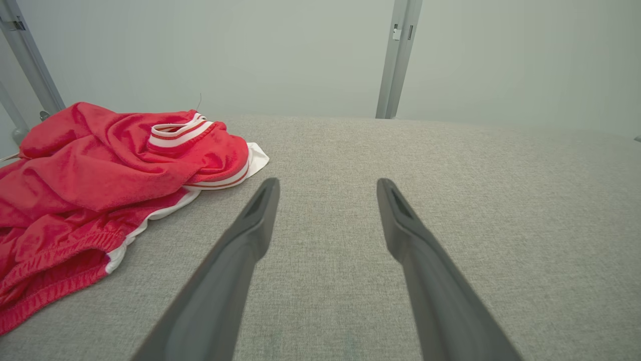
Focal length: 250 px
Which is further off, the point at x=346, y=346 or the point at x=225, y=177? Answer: The point at x=225, y=177.
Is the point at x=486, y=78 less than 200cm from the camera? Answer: Yes.
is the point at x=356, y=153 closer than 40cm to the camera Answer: Yes.
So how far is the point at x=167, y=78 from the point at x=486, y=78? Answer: Around 82.2cm.
